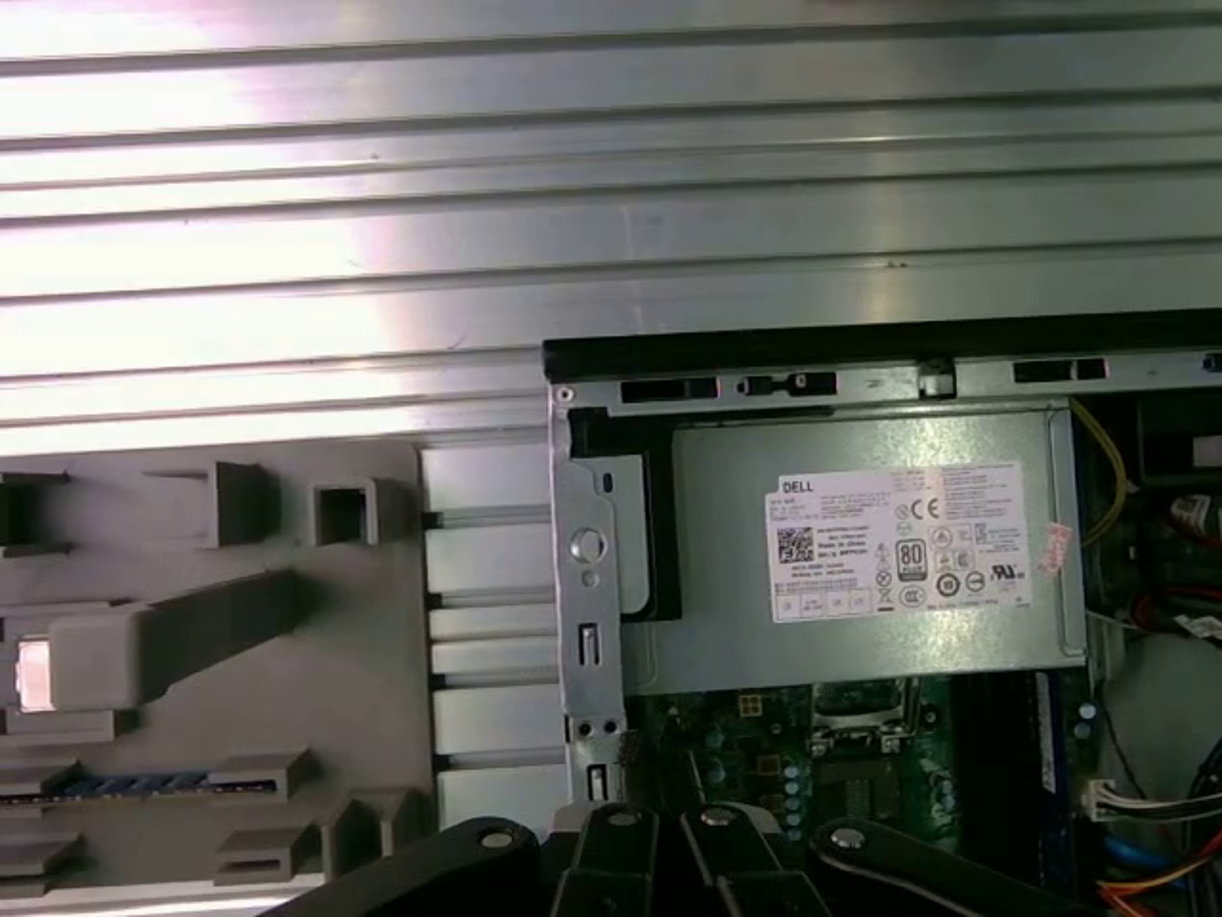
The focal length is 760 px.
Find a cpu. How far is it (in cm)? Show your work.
Position in the image: (29, 673)
Opposite edges: (31, 639), (36, 712)
Apparent size = √((36 - 31)² + (712 - 639)²) = 73 px
Physical size ≈ 3.4 cm
Depth = focal length × physical size / apparent size = 760 × 3.4 / 73 = 35.4 cm
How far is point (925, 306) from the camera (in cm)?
38.5
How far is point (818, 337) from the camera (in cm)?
21.0
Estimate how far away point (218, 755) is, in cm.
36.5
